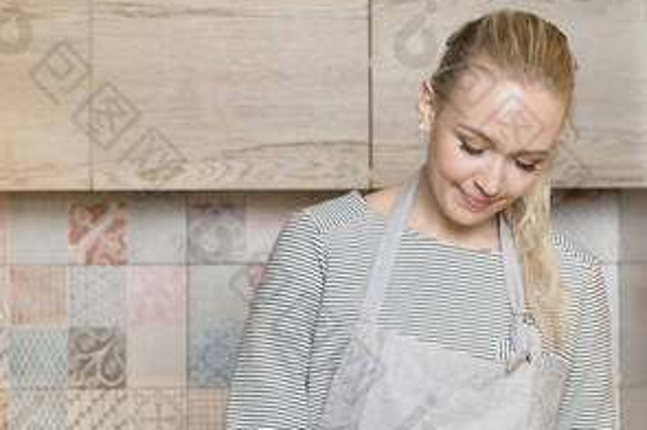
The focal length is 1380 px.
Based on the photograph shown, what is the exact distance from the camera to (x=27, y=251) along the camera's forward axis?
2939mm

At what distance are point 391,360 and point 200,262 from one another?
133cm

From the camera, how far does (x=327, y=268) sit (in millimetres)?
1675

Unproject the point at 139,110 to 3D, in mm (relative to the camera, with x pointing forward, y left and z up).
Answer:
(2600, 347, 196)

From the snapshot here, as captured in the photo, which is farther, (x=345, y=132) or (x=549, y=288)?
(x=345, y=132)

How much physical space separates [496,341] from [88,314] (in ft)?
4.68

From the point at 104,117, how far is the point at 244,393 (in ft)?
3.67

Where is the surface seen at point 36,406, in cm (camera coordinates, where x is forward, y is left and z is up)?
(291, 61, -41)

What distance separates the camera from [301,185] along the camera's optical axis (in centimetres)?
261

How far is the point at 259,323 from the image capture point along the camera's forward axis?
1.64 metres

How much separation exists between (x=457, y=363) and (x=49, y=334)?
4.79ft

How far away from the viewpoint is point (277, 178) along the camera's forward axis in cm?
262

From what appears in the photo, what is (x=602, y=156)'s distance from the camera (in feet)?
8.68

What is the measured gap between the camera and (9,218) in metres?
2.94

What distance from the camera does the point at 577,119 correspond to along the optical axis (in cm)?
264

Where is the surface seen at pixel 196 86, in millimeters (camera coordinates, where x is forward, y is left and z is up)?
(2612, 240, 242)

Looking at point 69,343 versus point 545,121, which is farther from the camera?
point 69,343

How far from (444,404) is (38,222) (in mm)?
1499

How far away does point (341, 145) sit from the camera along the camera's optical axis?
8.59ft

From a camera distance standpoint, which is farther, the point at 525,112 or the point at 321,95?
the point at 321,95

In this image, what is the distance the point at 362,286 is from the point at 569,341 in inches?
10.8
